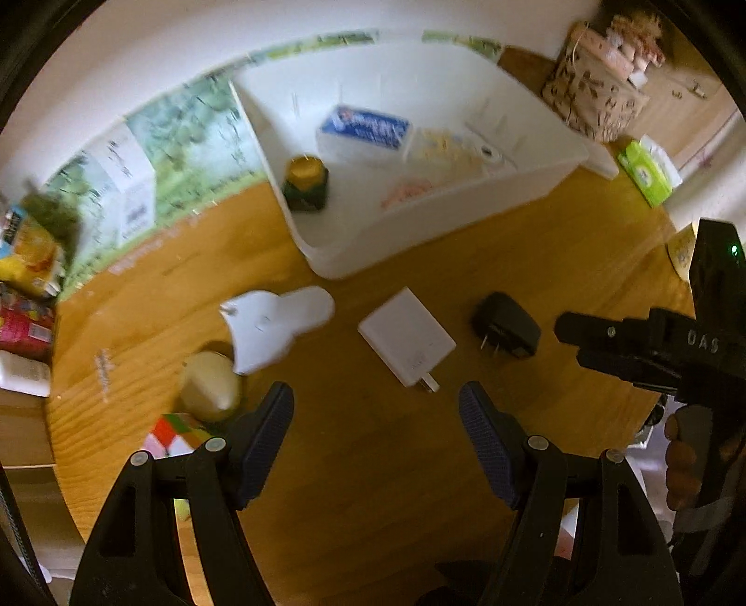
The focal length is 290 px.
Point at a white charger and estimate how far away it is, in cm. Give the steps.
Location: (407, 336)
Edges: (381, 306), (433, 369)
Size in the image = √((433 - 381)² + (369 - 306)²) = 82 px
True size ≈ 5.5 cm
Distance from the camera = focal length · true size / size in the image = 290 · 5.5 / 82 = 19.5 cm
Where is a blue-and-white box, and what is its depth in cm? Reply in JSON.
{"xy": [364, 128], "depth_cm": 23.7}
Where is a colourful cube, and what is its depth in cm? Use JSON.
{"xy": [175, 434], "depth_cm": 13.3}
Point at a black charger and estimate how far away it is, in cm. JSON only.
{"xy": [507, 324], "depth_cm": 20.3}
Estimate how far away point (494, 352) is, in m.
0.22
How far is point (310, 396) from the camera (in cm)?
20.1
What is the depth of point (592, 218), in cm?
28.9
